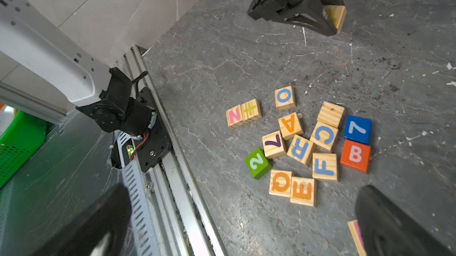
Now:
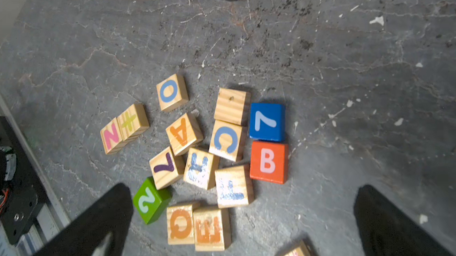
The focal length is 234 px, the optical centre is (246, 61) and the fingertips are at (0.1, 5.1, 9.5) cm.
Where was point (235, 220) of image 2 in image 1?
[321, 192]
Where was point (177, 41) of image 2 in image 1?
[292, 66]
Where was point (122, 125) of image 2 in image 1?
[244, 110]
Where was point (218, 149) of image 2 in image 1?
[317, 139]
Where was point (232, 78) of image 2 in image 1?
[332, 98]
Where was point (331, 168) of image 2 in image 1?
[404, 173]
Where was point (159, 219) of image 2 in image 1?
[263, 177]
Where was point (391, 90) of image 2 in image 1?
out of view
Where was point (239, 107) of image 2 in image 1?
[338, 116]
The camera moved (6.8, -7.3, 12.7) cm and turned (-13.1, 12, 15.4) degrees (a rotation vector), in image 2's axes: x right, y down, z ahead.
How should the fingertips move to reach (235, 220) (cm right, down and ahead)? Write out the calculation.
Same point in image 1: (321, 192)
Lens distortion: small
With the camera's turn undone = (321, 192) rotated by (13.1, -12, -15.4) degrees = (287, 110)
Shift in y = 110 − 220 = -110 px
Pixels from centre = 110 − 61 = 49 px
Depth = (focal length × move down − pixels from centre × move ahead) / shift = (234 × (-7.3) − 49 × 12.7) / (-110) = (-1708.2 − 622.3) / (-110) = -2330.5 / (-110) = 21.2 cm
Right of the camera ≈ -1.0 cm
Down from the camera ≈ 13.5 cm
From the fingertips = (right, down, depth) − fingertips = (-1.0, 13.5, 21.2) − (0.1, 5.1, 9.5) = (-1.1, 8.4, 11.7) cm
If I closed now, would that point be between the fingertips? no
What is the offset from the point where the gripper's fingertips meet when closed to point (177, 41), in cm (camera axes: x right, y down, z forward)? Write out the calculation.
Same point in image 1: (292, 66)
Lens distortion: small
With the camera's turn undone = (292, 66) rotated by (13.1, -12, -15.4) degrees = (236, 7)
Shift in x = 236 − 177 = 59 px
Pixels from centre = 236 − 246 = -10 px
Depth = (focal length × move right − pixels from centre × move ahead) / shift = (234 × 6.8 − (-10) × 12.7) / 59 = (1591.2 − (-127)) / 59 = 1718.2 / 59 = 29.1 cm
Right of the camera ≈ -8.6 cm
Down from the camera ≈ -2.3 cm
From the fingertips = (right, down, depth) − fingertips = (-8.6, -2.3, 29.1) − (0.1, 5.1, 9.5) = (-8.7, -7.4, 19.6) cm
If I closed now, would that point be between the fingertips? no
